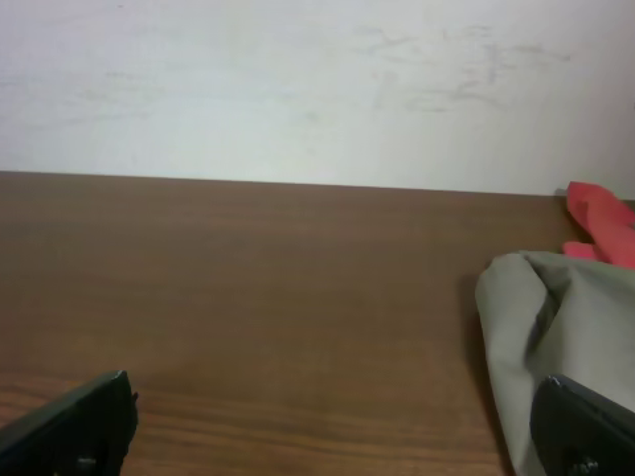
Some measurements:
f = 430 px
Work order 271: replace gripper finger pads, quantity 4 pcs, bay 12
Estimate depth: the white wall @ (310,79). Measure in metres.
Approx. 0.565 m
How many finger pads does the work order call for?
4 pcs
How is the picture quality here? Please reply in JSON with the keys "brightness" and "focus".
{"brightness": "fairly dim, with a brighter white area at the top", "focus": "somewhat soft"}
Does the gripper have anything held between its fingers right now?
No, nothing is held between them.
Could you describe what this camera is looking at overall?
A brown wood-look surface fills the middle of the view, with a scuffed white area above it. On the right are a piece of greyish cloth-like material and something red behind it. Two dark gripper tips show at the lower left and lower right corners.
